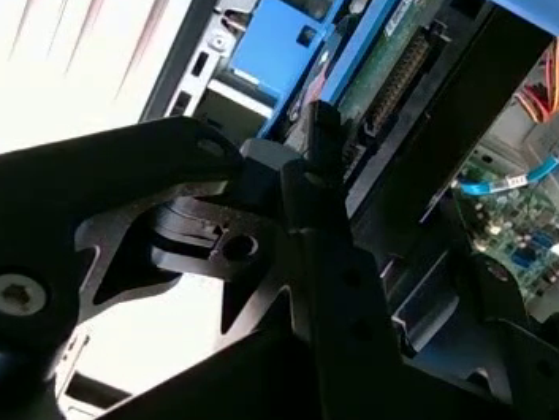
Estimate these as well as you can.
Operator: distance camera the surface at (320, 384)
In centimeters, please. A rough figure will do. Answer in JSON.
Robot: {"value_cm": 7}
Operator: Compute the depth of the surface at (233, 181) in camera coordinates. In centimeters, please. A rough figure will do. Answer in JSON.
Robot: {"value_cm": 11}
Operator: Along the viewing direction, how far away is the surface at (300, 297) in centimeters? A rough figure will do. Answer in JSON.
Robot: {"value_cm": 9}
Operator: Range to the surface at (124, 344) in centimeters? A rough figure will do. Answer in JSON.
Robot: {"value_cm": 40}
